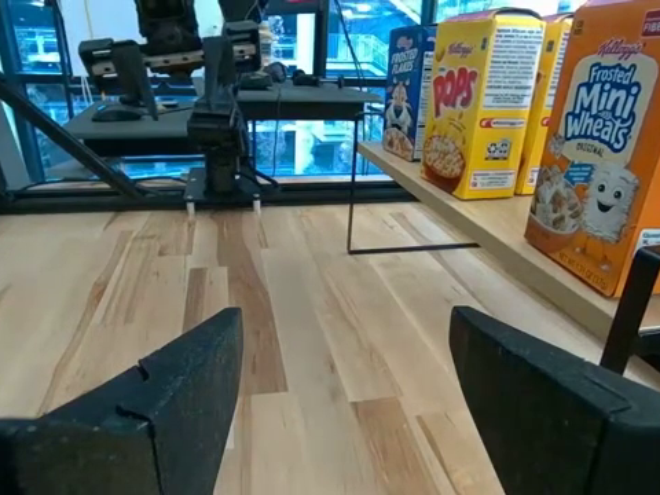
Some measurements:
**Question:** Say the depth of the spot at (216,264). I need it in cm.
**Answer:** 54.7

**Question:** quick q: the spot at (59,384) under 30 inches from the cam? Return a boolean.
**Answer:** True

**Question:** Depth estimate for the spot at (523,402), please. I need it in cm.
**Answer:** 7.7

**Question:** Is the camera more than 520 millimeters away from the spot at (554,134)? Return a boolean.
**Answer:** False

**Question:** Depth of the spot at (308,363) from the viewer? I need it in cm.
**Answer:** 38.1

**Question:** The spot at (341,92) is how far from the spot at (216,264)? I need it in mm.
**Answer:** 883

